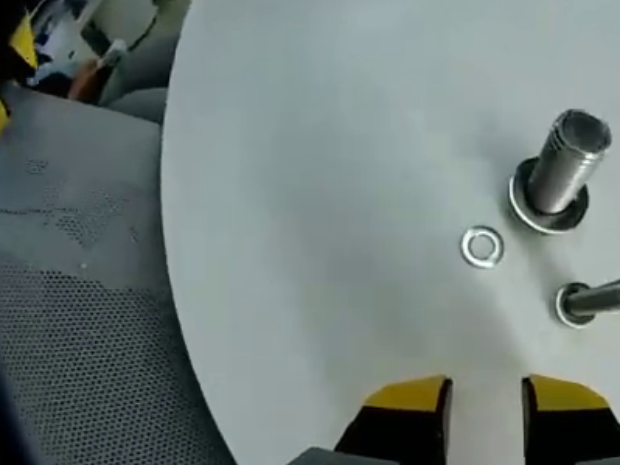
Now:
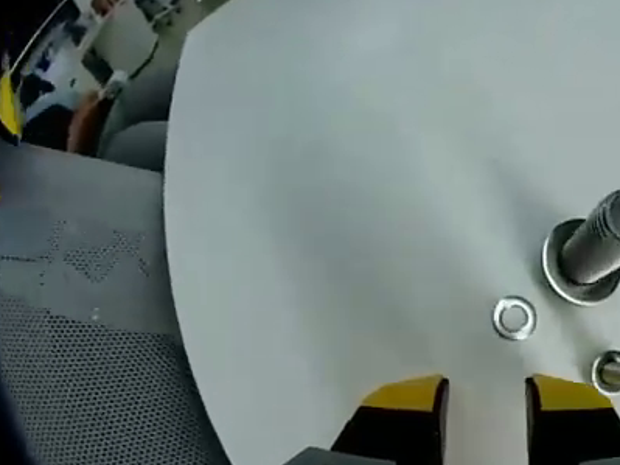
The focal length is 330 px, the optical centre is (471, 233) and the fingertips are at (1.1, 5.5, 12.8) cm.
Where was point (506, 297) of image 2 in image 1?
[474, 227]
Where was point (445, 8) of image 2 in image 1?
out of view
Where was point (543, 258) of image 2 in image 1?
[509, 190]
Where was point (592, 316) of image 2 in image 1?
[560, 249]
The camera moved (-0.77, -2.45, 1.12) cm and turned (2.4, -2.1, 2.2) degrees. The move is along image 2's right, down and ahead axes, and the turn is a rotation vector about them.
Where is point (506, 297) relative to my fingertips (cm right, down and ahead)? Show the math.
In image 1: (474, 227)
Lens distortion: small
With the camera's turn undone = (474, 227) rotated by (-2.4, 2.1, -2.2) degrees = (486, 240)
Parallax in y = 240 - 297 = -57 px
Pixels from centre = 240 - 233 = 7 px
Depth = (focal length * move down - pixels from centre * move ahead) / parallax = (330 * (-2.45) - 7 * 1.12) / (-57) = (-808.5 - 7.84) / (-57) = -816.34 / (-57) = 14.3 cm
Right of the camera = (x - centre x) * depth / focal length = (506 - 471) * 14.3 / 330 = 1.5 cm
Down from the camera = (y - centre y) * depth / focal length = (297 - 233) * 14.3 / 330 = 2.8 cm
Offset = (right, down, depth) - fingertips = (1.5, 2.8, 14.3) - (1.1, 5.5, 12.8) = (0.4, -2.7, 1.5) cm
Would closing now pinch that exact spot? no
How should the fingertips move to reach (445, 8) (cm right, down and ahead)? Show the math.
In image 1: out of view, so can't triangulate
Estimated depth ~ 21.1 cm
Right of the camera ~ -2.0 cm
Down from the camera ~ -17.4 cm
Offset = (right, down, depth) - fingertips = (-2.0, -17.4, 21.1) - (1.1, 5.5, 12.8) = (-3.1, -22.9, 8.3) cm
Would closing now pinch that exact spot? no
